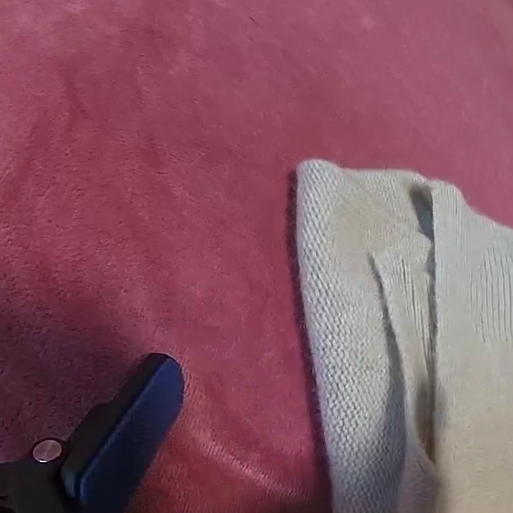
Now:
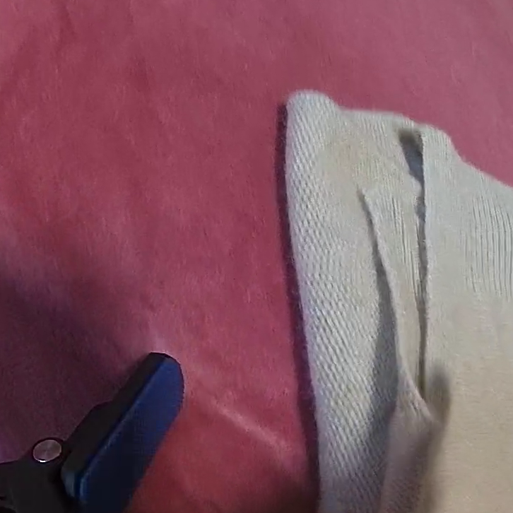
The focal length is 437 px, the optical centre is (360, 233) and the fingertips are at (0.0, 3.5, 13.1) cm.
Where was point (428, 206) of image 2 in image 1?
[438, 264]
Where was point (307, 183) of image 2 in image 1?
[317, 252]
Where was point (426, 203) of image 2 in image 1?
[436, 261]
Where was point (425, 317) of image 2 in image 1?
[434, 377]
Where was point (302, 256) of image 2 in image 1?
[314, 324]
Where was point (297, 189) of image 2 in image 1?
[308, 258]
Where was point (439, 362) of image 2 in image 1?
[448, 420]
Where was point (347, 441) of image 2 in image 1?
[359, 500]
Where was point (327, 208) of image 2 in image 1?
[337, 276]
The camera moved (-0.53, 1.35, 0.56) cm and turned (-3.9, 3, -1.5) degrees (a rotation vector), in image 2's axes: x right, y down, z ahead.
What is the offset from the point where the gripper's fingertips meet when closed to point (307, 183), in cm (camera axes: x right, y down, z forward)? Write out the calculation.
In image 1: (317, 252)
Lens distortion: small
Without the rotation = (317, 252) rotated by (3.9, -3, 1.5) degrees = (294, 221)
Disparity in y = 221 - 183 = 38 px
Pixels from centre = 221 - 233 = -12 px
Depth = (focal length * move down - pixels from centre * move ahead) / disparity = (437 * 1.35 - (-12) * 0.56) / 38 = (589.95 - (-6.72)) / 38 = 596.67 / 38 = 15.7 cm
Right of the camera = (x - centre x) * depth / focal length = (307 - 360) * 15.7 / 437 = -1.9 cm
Down from the camera = (y - centre y) * depth / focal length = (183 - 233) * 15.7 / 437 = -1.8 cm
Offset = (right, down, depth) - fingertips = (-1.9, -1.8, 15.7) - (0.0, 3.5, 13.1) = (-1.9, -5.3, 2.6) cm
Between the fingers? no
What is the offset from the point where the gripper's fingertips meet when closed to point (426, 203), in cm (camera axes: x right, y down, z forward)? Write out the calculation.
In image 1: (436, 261)
Lens distortion: small
Without the rotation = (436, 261) rotated by (3.9, -3, 1.5) degrees = (412, 233)
Disparity in y = 233 - 203 = 30 px
Pixels from centre = 233 - 233 = 0 px
Depth = (focal length * move down - pixels from centre * move ahead) / disparity = (437 * 1.35 - 0 * 0.56) / 30 = (589.95 - 0) / 30 = 589.95 / 30 = 19.7 cm
Right of the camera = (x - centre x) * depth / focal length = (426 - 360) * 19.7 / 437 = 3.0 cm
Down from the camera = (y - centre y) * depth / focal length = (203 - 233) * 19.7 / 437 = -1.4 cm
Offset = (right, down, depth) - fingertips = (3.0, -1.4, 19.7) - (0.0, 3.5, 13.1) = (3.0, -4.9, 6.6) cm
Between the fingers? no
